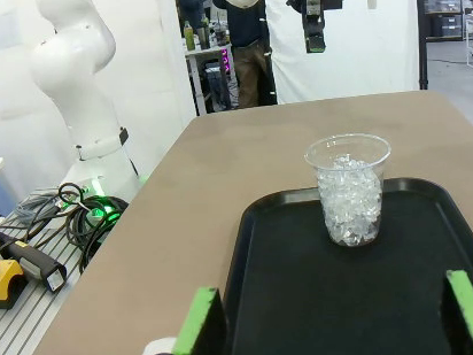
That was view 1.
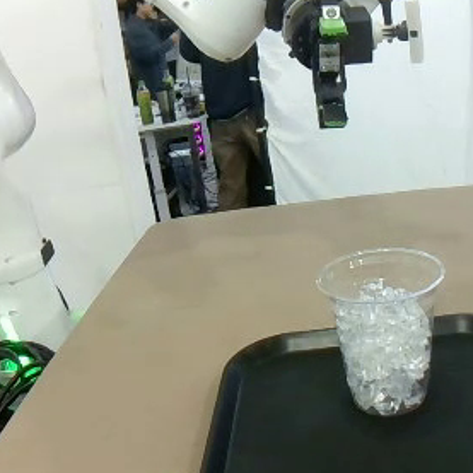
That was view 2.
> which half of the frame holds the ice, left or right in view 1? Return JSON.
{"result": "right"}
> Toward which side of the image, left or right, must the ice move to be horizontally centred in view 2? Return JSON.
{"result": "left"}
